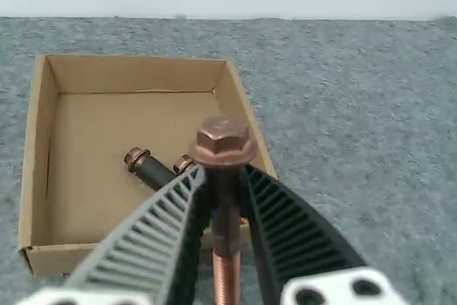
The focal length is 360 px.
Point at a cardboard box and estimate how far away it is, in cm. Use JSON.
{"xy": [98, 106], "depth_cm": 29.5}
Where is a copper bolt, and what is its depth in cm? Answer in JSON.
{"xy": [223, 147], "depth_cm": 11.1}
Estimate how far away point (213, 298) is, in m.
0.227
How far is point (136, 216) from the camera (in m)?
0.098
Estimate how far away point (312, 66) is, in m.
0.426
